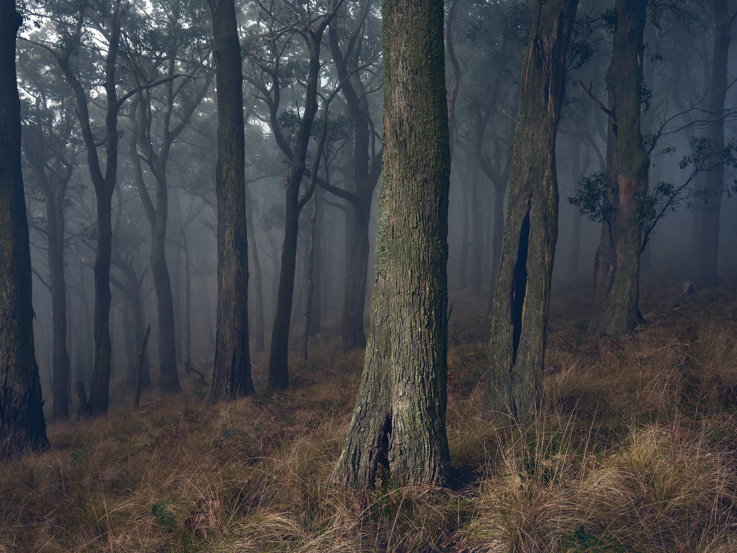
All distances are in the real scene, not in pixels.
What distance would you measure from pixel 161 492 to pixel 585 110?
22.4 metres

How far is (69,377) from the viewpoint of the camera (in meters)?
21.2

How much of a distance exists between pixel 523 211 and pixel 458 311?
1471cm

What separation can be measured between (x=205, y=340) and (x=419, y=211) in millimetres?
31393

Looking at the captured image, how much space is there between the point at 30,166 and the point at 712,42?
36971mm

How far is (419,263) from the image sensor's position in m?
4.06

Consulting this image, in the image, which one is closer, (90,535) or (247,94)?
(90,535)

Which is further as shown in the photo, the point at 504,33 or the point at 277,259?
the point at 277,259

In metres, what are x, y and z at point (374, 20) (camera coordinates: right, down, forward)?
(0.29, -12.67, 22.03)

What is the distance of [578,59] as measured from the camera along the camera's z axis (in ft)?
72.4

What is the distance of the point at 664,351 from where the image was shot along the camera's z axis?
731cm

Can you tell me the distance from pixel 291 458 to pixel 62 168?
22.3 meters

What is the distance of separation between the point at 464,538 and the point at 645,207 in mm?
8860

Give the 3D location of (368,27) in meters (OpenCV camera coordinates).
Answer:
(0.01, -12.37, 22.12)

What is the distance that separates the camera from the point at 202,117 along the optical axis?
2542cm

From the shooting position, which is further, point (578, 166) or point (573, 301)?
point (578, 166)

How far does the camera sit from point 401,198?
13.4 ft

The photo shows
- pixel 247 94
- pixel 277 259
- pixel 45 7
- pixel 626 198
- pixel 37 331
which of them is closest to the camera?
pixel 626 198

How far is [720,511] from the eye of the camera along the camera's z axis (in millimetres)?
3409

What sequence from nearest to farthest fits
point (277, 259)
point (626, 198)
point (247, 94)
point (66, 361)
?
point (626, 198)
point (66, 361)
point (247, 94)
point (277, 259)

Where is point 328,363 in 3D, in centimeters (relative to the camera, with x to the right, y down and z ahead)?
(-123, 262, 1348)

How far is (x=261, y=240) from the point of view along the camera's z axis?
49948mm

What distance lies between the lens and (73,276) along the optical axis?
4322 centimetres
